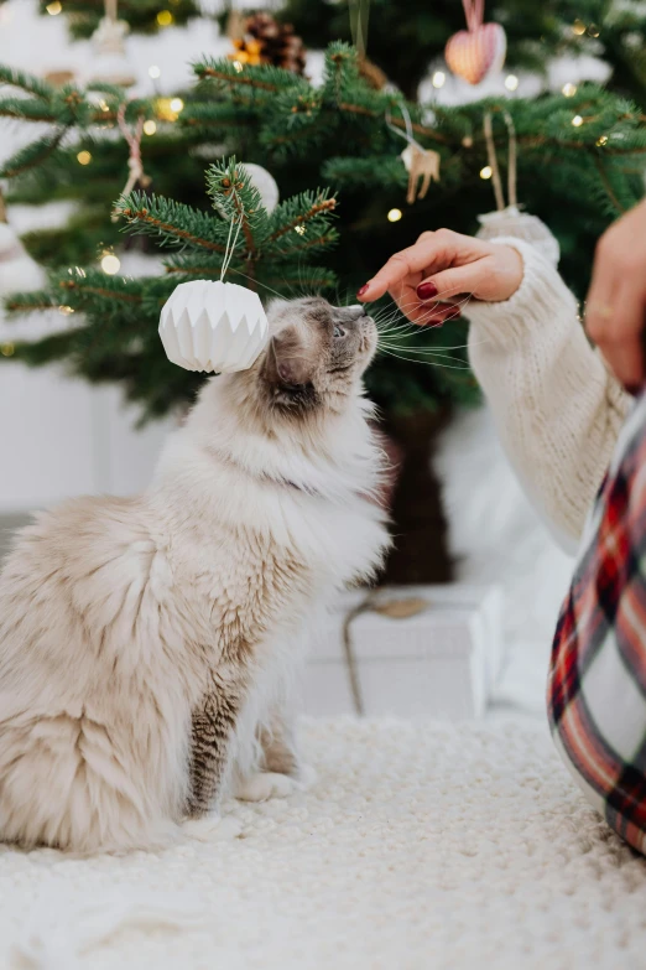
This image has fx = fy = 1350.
(1) What's the minimum gripper opening that fits around the hanging ornament at (x=214, y=320) in cm?
Solution: 8 cm
(2) Which of the two, the hanging ornament at (x=214, y=320) or the ornament string at (x=134, y=154), is bigger when measured along its longest axis?
Solution: the hanging ornament
(3) Does the pink heart ornament at (x=477, y=52) measure less than 14 cm from side to side?
Solution: yes
(4) Report the depth value at the ornament string at (x=134, y=154). In cm, please.
Solution: 121 cm
(5) Looking at the sweater sleeve at (x=547, y=394), how wide is it in cm?
Solution: 12 cm
(6) Is the hanging ornament at (x=214, y=320) or the white gift box at (x=410, y=655) the nearer one?
Solution: the hanging ornament
